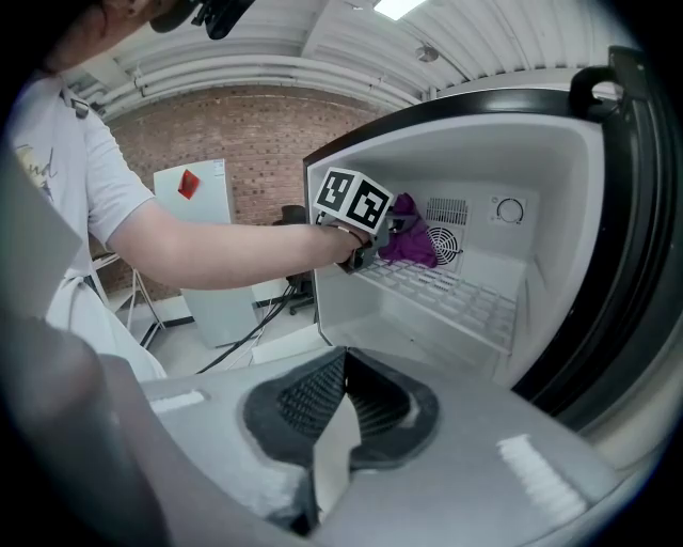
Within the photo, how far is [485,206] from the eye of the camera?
0.212 meters

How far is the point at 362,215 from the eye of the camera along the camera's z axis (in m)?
0.198

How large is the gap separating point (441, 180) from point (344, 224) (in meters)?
0.213

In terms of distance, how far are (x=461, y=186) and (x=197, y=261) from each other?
16.24 inches

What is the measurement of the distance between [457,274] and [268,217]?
63.28 inches

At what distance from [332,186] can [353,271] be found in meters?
0.147

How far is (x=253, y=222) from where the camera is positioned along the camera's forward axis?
4.567ft

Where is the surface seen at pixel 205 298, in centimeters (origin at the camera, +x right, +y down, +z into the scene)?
(-97.9, 19.7, 90.7)

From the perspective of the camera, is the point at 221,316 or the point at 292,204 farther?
the point at 292,204

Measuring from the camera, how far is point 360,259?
0.913 feet

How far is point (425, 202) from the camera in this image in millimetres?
302

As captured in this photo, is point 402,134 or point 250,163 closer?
point 402,134

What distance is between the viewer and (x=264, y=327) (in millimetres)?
1325

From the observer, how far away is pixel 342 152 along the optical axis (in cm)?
17.0

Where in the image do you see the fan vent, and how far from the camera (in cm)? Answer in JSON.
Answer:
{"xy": [450, 249], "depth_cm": 27.8}

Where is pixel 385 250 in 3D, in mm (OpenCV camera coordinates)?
(83, -41, 329)

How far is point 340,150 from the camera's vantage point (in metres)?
0.171

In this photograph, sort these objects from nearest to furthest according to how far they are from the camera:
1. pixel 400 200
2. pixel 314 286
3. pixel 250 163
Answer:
1. pixel 400 200
2. pixel 314 286
3. pixel 250 163
